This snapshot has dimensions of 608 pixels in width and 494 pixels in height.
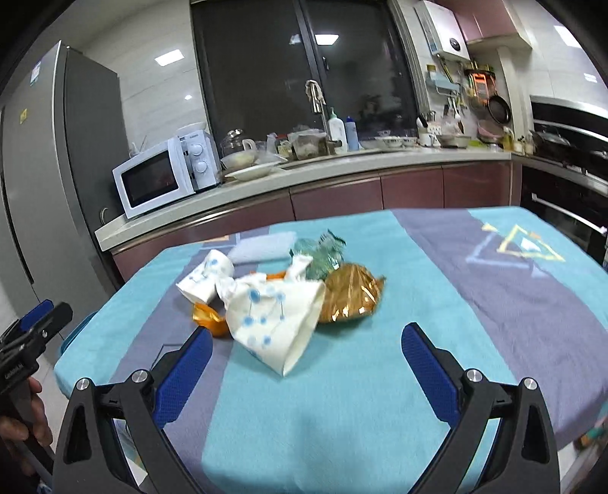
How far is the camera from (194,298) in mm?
285

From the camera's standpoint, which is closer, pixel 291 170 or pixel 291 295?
pixel 291 295

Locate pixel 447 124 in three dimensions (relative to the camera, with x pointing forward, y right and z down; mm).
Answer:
(1038, 862, -843)

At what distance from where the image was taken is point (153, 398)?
0.057 m

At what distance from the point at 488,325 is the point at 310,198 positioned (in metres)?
0.673

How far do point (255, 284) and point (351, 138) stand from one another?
4.158ft

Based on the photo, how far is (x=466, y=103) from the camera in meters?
1.231

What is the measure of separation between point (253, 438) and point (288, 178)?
0.714 meters

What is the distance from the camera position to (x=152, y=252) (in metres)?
0.708

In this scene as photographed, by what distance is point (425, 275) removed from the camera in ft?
0.863

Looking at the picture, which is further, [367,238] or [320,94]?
[320,94]

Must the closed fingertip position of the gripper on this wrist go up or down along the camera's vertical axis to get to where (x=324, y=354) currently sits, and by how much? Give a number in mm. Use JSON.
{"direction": "down", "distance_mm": 45}

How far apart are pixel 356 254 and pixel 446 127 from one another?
1334 millimetres

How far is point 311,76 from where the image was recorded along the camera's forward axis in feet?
3.709

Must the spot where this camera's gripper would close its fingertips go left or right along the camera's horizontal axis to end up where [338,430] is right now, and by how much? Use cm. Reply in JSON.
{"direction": "right", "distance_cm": 2.1}

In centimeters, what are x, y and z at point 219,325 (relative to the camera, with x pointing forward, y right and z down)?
(23.4, -9.3, 6.7)

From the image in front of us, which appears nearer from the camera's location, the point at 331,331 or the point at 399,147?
the point at 331,331

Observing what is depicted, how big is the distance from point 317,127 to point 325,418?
1425 millimetres

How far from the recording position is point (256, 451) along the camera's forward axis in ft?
0.409

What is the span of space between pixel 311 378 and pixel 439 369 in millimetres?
131

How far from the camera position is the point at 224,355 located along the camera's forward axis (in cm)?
21.8

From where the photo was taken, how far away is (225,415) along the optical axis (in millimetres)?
154

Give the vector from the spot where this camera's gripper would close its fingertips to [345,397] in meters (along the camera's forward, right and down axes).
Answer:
(0.027, 0.029, 0.066)

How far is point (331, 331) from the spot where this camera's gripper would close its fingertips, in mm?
101

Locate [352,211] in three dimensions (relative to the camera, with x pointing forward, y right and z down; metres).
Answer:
(0.817, 0.170, -0.189)

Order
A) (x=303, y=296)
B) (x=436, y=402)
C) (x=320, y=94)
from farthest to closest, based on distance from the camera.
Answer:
(x=320, y=94)
(x=303, y=296)
(x=436, y=402)

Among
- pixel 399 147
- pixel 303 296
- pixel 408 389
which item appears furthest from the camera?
pixel 399 147
